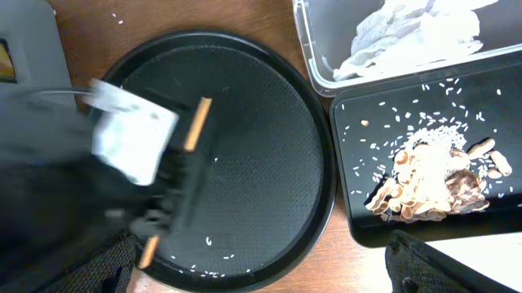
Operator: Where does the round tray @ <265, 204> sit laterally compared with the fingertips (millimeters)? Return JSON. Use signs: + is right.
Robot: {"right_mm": 8}
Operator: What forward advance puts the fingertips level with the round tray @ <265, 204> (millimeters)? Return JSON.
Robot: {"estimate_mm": 223}
